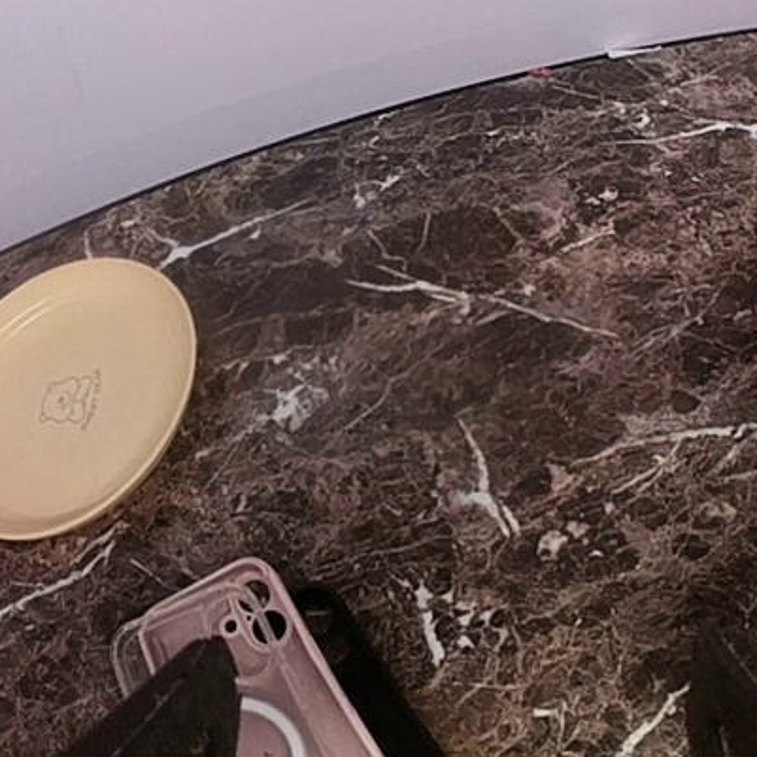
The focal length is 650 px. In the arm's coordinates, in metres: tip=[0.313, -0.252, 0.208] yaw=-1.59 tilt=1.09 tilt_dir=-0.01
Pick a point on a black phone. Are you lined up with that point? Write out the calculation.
Black phone: at (365, 678)
Where the gripper would land if lowered straight down: (473, 736)
Gap right in the picture ≈ -0.049 m
Gap up in the picture ≈ 0.027 m
Picture right, in the arm's axes = (cos(yaw), sin(yaw)) = (cos(-1.59), sin(-1.59)) = (-0.019, -1.000)
Picture up, in the arm's axes = (-sin(yaw), cos(yaw)) = (1.000, -0.019)
Move = gap right × picture right + gap up × picture up = -0.049 × (-0.019, -1.000) + 0.027 × (1.000, -0.019) = (0.028, 0.048) m
Target = tip + move = (0.313, -0.252) + (0.028, 0.048) = (0.341, -0.204) m
Distance to move = √(0.028² + 0.048²) = 0.056 m
Lined up (within 0.02 m)? 0.056 ≥ 0.02, so no
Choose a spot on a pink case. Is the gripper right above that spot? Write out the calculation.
Pink case: at (302, 733)
Where the gripper would land if lowered straight down: (473, 736)
Gap right in the picture ≈ -0.070 m
Gap up in the picture ≈ -0.001 m
Picture right, in the arm's axes = (cos(yaw), sin(yaw)) = (cos(-1.59), sin(-1.59)) = (-0.019, -1.000)
Picture up, in the arm's axes = (-sin(yaw), cos(yaw)) = (1.000, -0.019)
Move = gap right × picture right + gap up × picture up = -0.070 × (-0.019, -1.000) + (-0.001) × (1.000, -0.019) = (0.000, 0.070) m
Target = tip + move = (0.313, -0.252) + (0.000, 0.070) = (0.313, -0.182) m
Distance to move = √(0.000² + 0.070²) = 0.070 m
Lined up (within 0.02 m)? 0.070 ≥ 0.02, so no
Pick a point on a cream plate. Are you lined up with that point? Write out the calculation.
Cream plate: at (63, 393)
Where the gripper would land if lowered straight down: (473, 736)
Gap right in the picture ≈ -0.253 m
Gap up in the picture ≈ 0.180 m
Picture right, in the arm's axes = (cos(yaw), sin(yaw)) = (cos(-1.59), sin(-1.59)) = (-0.019, -1.000)
Picture up, in the arm's axes = (-sin(yaw), cos(yaw)) = (1.000, -0.019)
Move = gap right × picture right + gap up × picture up = -0.253 × (-0.019, -1.000) + 0.180 × (1.000, -0.019) = (0.185, 0.250) m
Target = tip + move = (0.313, -0.252) + (0.185, 0.250) = (0.498, -0.002) m
Distance to move = √(0.185² + 0.250²) = 0.311 m
Lined up (within 0.02 m)? 0.311 ≥ 0.02, so no
